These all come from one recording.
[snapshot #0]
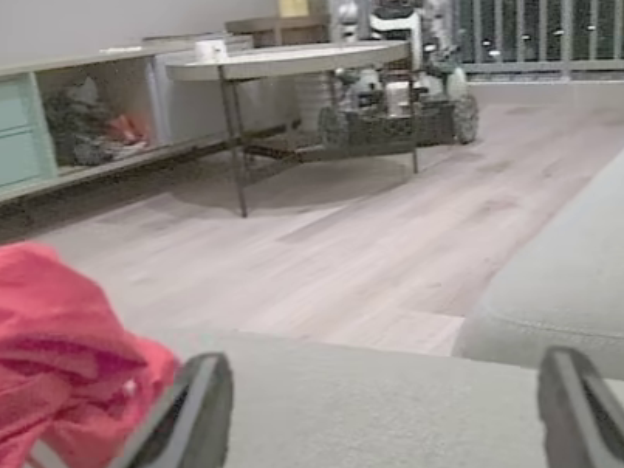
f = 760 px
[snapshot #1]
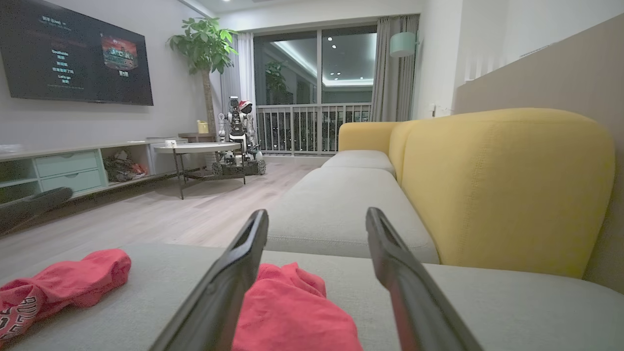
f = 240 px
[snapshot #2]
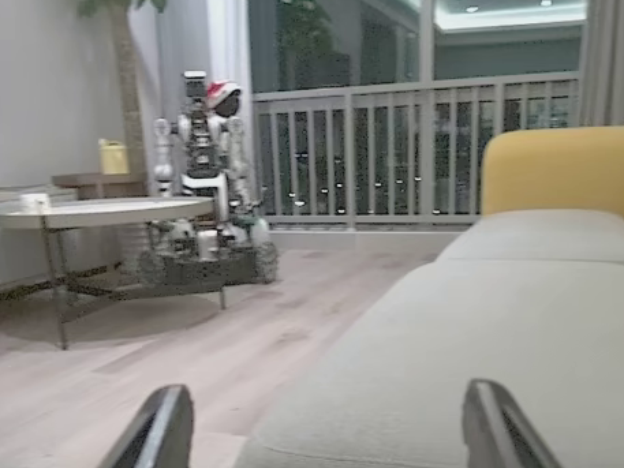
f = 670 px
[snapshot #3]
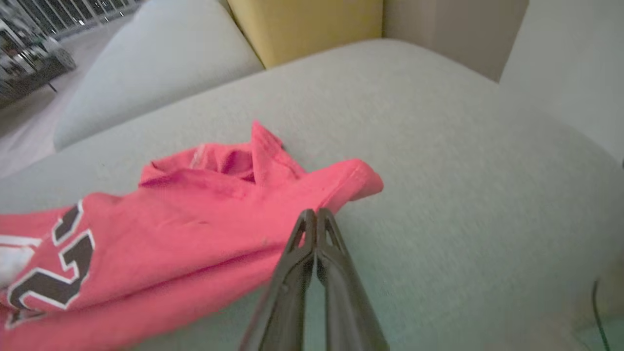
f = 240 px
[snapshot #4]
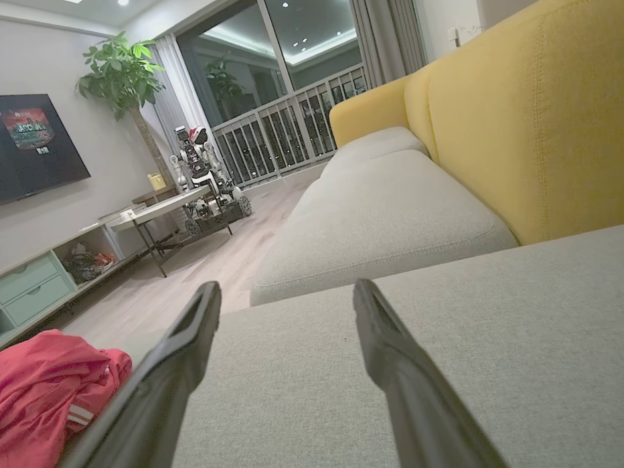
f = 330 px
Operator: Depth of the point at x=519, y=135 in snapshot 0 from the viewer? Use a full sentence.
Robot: Along the camera's viewing axis, the point at x=519, y=135 in snapshot 0 is 331 centimeters out.
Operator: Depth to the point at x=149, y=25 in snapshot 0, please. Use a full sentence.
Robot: The estimated depth of the point at x=149, y=25 in snapshot 0 from the camera is 319 centimeters.
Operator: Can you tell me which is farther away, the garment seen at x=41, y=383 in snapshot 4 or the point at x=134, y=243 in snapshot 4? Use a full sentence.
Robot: Comparing how far the garment seen at x=41, y=383 in snapshot 4 and the point at x=134, y=243 in snapshot 4 are from the camera, the farther is the point at x=134, y=243 in snapshot 4.
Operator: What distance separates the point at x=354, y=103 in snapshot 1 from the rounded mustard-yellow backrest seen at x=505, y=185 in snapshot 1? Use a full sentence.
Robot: The straight-line distance between the point at x=354, y=103 in snapshot 1 and the rounded mustard-yellow backrest seen at x=505, y=185 in snapshot 1 is 366 centimeters.
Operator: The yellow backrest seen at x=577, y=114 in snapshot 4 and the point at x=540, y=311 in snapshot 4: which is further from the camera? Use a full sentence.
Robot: Of the two, the yellow backrest seen at x=577, y=114 in snapshot 4 and the point at x=540, y=311 in snapshot 4, the farther is the yellow backrest seen at x=577, y=114 in snapshot 4.
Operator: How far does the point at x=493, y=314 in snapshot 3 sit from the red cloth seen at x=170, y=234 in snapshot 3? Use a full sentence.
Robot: The distance from the red cloth seen at x=170, y=234 in snapshot 3 to the point at x=493, y=314 in snapshot 3 is 23 centimeters.
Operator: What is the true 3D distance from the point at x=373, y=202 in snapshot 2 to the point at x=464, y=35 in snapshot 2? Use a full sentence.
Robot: The actual distance between the point at x=373, y=202 in snapshot 2 and the point at x=464, y=35 in snapshot 2 is close to 108 centimeters.
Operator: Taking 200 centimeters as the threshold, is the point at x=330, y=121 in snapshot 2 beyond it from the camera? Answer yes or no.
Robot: yes
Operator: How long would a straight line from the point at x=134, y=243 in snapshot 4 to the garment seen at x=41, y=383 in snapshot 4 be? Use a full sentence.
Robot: distance from the point at x=134, y=243 in snapshot 4 to the garment seen at x=41, y=383 in snapshot 4 is roughly 266 centimeters
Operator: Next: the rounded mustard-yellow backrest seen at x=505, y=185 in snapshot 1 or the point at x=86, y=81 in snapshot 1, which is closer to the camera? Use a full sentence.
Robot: Of the rounded mustard-yellow backrest seen at x=505, y=185 in snapshot 1 and the point at x=86, y=81 in snapshot 1, the shallower in depth is the rounded mustard-yellow backrest seen at x=505, y=185 in snapshot 1.
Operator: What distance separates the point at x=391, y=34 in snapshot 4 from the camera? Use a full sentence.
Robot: The image puts the point at x=391, y=34 in snapshot 4 at a depth of 340 centimeters.
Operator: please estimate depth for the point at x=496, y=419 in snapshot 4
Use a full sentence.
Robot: The point at x=496, y=419 in snapshot 4 appears at a camera distance of 24 centimeters.
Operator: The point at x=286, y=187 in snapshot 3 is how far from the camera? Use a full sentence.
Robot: Relative to the camera, the point at x=286, y=187 in snapshot 3 sits at a depth of 20 centimeters.
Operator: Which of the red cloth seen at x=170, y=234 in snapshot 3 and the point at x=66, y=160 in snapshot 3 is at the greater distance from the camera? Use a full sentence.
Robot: Out of the red cloth seen at x=170, y=234 in snapshot 3 and the point at x=66, y=160 in snapshot 3, the one further from the camera is the point at x=66, y=160 in snapshot 3.
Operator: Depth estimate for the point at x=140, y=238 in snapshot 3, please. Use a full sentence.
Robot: From where the picture was taken, the point at x=140, y=238 in snapshot 3 is about 17 centimeters away.
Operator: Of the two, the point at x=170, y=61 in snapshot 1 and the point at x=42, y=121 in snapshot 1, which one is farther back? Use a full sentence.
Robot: Between the point at x=170, y=61 in snapshot 1 and the point at x=42, y=121 in snapshot 1, the object deeper in the scene is the point at x=170, y=61 in snapshot 1.
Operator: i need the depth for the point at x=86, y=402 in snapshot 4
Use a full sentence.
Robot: The point at x=86, y=402 in snapshot 4 lies at roughly 36 centimeters from the camera.
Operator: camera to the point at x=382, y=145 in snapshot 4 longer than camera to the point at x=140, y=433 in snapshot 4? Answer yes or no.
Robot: yes
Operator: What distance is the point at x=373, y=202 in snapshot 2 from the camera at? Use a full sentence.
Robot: Judging by eye, the point at x=373, y=202 in snapshot 2 is 436 centimeters from the camera.
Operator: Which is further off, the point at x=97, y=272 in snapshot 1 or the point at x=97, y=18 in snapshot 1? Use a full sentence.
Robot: Of the point at x=97, y=272 in snapshot 1 and the point at x=97, y=18 in snapshot 1, the more distant from the viewpoint is the point at x=97, y=18 in snapshot 1.
